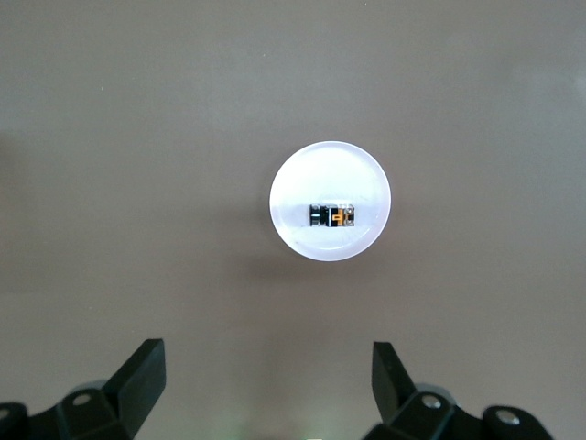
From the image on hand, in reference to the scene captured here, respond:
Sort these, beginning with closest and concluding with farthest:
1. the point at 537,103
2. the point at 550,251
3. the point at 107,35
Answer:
the point at 107,35 → the point at 537,103 → the point at 550,251

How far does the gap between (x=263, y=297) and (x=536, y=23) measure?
58.2 centimetres

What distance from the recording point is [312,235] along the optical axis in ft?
1.848

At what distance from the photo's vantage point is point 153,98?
51.7cm

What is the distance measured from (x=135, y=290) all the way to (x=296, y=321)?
0.891 feet

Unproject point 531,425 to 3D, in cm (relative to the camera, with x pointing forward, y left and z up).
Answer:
(9.4, -6.3, -5.5)

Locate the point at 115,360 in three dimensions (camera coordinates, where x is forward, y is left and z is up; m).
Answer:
(0.607, 0.310, -0.240)

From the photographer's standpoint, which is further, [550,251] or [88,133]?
[550,251]

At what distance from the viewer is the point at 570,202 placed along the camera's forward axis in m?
0.567

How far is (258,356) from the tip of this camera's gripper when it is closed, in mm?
483

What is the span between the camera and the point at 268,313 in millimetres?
595

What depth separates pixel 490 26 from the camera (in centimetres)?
50.8

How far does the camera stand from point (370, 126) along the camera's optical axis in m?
0.534

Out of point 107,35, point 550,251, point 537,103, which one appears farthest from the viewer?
point 550,251

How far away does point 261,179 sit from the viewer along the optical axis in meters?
0.547

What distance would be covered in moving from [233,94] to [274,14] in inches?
4.91

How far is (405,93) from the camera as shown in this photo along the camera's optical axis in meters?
0.525

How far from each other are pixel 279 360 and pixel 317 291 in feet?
0.471

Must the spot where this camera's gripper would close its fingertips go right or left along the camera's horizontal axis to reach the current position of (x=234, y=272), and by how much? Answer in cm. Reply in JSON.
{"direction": "left", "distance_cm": 8.7}

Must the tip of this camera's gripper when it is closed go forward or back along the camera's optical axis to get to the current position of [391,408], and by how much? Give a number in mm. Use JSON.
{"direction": "back", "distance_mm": 42}

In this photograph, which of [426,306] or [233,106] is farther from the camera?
[426,306]

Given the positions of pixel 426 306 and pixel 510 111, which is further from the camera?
pixel 426 306

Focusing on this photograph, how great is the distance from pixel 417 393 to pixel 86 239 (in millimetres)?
582

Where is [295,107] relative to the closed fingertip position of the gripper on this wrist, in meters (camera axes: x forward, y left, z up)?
(0.362, -0.011, 0.229)

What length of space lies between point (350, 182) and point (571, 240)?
15.20 inches

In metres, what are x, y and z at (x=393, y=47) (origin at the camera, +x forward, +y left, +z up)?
(0.511, -0.142, 0.253)

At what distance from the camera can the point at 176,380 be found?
2.027 feet
